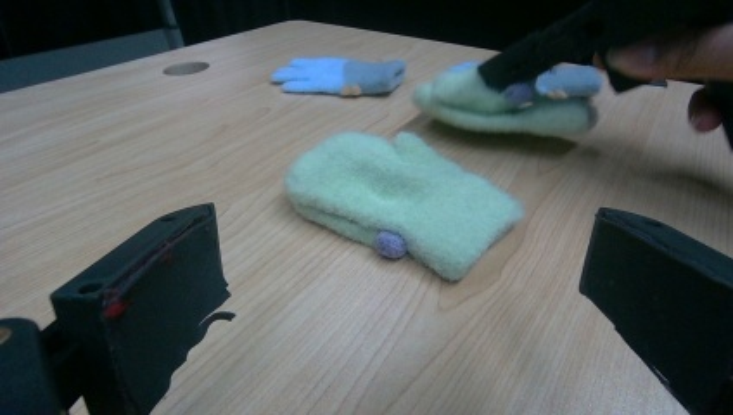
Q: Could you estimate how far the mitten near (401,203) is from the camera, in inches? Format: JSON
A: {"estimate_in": 7}
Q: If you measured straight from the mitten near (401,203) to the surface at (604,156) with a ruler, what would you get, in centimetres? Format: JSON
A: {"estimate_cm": 16}
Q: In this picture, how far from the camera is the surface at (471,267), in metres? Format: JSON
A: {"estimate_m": 0.17}
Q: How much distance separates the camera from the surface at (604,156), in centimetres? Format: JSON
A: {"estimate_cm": 25}
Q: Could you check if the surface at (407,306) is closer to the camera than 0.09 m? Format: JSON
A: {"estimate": false}
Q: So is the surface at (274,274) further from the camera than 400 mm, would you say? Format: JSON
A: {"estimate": false}
